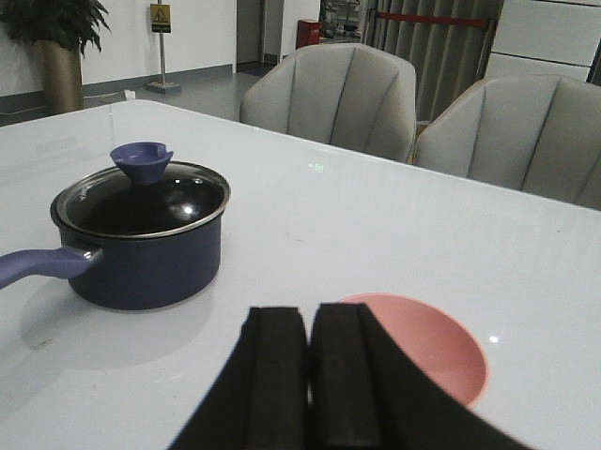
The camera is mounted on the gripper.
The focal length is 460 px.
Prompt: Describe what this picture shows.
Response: A dark gripper reaches over a white table holding a dark blue lidded pot and a pink round dish, with pale chairs along the far side.

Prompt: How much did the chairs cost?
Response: Can't tell from the photo.

Prompt: How far from the spot @ x=432, y=346 is the pot @ x=151, y=267?
Response: 10.2 inches.

Prompt: From the camera, how far is the pot @ x=151, y=267?
Response: 16.7 inches.

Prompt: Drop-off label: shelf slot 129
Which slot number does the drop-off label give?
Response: The label gives slot number 129.

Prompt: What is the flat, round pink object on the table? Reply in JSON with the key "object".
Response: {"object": "plate"}

